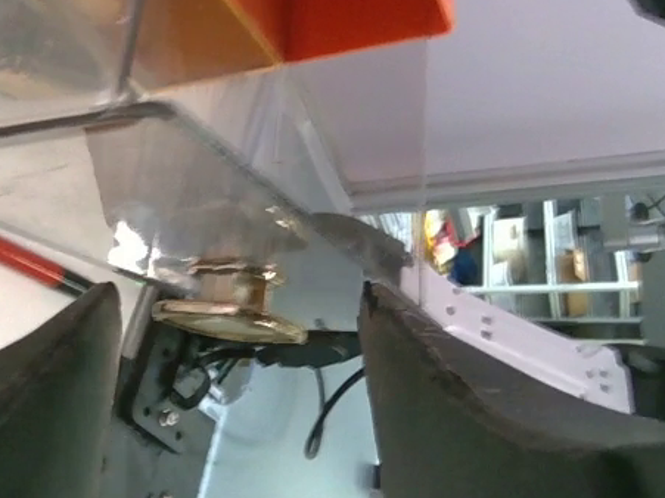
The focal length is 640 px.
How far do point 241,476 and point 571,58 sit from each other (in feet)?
1.558

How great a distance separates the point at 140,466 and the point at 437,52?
45.9cm

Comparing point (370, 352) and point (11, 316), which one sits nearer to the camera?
point (370, 352)

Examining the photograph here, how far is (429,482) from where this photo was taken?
0.093 m

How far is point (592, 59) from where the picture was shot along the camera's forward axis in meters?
0.611

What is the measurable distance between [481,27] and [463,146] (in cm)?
15.4

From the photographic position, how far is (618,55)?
1.981 ft

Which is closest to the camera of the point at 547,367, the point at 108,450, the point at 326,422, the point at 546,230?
the point at 108,450

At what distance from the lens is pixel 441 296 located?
0.407 m

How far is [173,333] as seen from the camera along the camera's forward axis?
16.32 inches

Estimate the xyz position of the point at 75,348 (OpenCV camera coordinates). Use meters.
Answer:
(-0.042, 0.016, 0.100)

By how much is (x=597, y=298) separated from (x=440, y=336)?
11.944ft

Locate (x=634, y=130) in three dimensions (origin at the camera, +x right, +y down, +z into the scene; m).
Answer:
(0.299, -0.120, 0.673)

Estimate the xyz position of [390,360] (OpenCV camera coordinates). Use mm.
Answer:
(10, 19, 115)

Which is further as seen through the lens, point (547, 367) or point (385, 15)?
point (547, 367)

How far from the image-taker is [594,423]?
7.1 centimetres

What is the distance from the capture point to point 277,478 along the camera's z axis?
56.4 centimetres

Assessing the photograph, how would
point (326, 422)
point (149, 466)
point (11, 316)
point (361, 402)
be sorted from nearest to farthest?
point (11, 316), point (149, 466), point (326, 422), point (361, 402)

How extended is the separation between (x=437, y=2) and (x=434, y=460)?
186 millimetres

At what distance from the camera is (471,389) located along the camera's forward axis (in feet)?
0.287

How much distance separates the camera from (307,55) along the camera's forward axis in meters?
0.253

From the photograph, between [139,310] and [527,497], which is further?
[139,310]

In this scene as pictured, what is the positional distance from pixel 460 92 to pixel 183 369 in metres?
0.412
